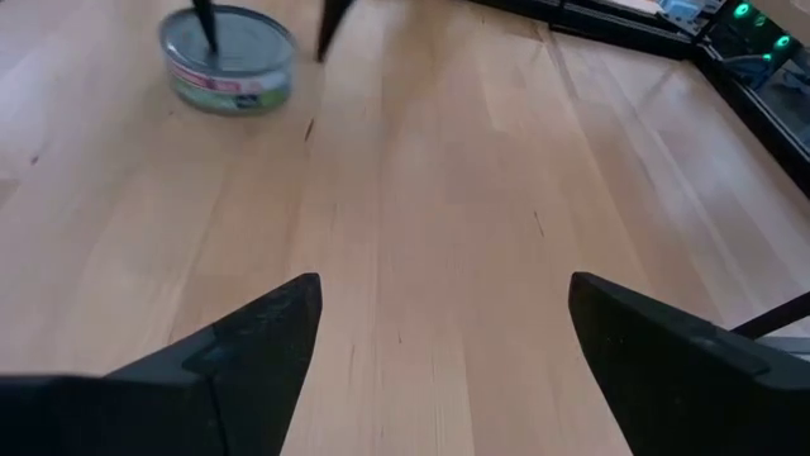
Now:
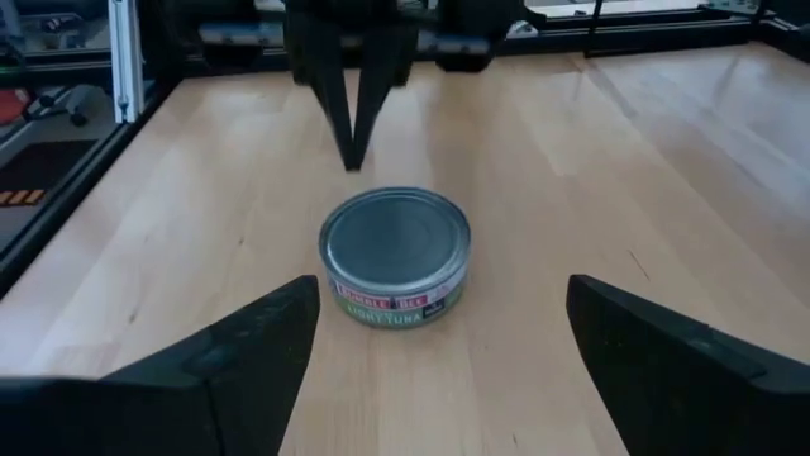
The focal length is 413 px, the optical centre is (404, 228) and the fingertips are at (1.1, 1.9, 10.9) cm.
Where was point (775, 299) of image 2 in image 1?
[631, 274]
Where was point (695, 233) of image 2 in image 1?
[591, 210]
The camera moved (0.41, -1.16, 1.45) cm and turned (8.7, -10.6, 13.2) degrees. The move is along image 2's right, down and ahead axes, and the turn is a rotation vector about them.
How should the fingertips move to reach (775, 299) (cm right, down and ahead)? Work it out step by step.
Same point in image 1: (631, 274)
Lens distortion: small, but the parallax is too slight for a reliable depth
Estimated depth ≈ 22.8 cm
Right of the camera ≈ 20.8 cm
Down from the camera ≈ 4.0 cm
From the fingertips = (right, down, depth) - fingertips = (20.8, 4.0, 22.8) - (1.1, 1.9, 10.9) = (19.7, 2.1, 11.9) cm
Between the fingers? no
